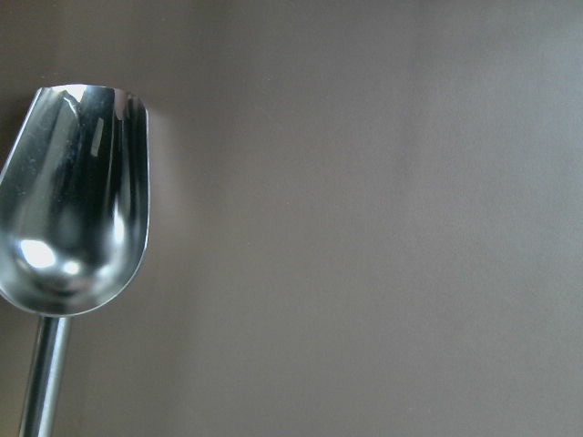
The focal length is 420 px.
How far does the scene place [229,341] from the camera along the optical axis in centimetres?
31.0

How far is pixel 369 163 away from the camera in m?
0.301

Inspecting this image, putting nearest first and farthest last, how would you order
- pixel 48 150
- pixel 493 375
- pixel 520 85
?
pixel 48 150, pixel 520 85, pixel 493 375

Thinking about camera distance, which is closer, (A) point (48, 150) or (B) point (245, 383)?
(A) point (48, 150)

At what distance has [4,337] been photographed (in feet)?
0.985

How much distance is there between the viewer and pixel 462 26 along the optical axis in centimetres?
29.5

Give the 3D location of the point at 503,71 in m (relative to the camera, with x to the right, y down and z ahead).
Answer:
(0.150, -0.104, 0.299)

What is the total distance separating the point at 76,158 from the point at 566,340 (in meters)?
0.379

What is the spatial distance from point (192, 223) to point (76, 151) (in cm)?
8.8

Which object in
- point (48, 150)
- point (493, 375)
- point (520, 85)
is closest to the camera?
point (48, 150)

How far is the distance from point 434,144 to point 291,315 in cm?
16.2

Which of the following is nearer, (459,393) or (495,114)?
(495,114)

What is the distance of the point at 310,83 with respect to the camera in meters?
0.293

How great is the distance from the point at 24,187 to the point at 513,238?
0.338 metres

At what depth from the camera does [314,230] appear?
304 millimetres

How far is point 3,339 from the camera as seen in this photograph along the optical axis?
0.300 meters

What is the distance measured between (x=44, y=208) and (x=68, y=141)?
45 millimetres

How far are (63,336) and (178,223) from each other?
0.328ft

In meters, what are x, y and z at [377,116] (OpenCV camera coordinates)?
(0.060, -0.071, 0.298)

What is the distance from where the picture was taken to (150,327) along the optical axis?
1.003ft

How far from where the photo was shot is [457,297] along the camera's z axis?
0.315m

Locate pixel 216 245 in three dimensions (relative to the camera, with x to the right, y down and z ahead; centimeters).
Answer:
(-5.5, 2.0, 30.2)

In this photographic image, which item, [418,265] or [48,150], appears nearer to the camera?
[48,150]
